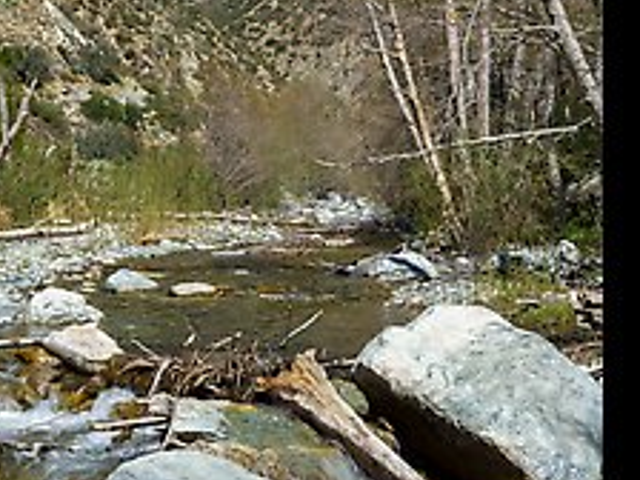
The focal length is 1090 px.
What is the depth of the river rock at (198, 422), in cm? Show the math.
Edge pixels: (170, 424), (227, 424)
Actual span ≈ 27.7 cm
Apparent span = 227 - 170 = 57 px
Depth = focal length × actual span / apparent span = 1090 × 27.7 / 57 = 529.7 cm
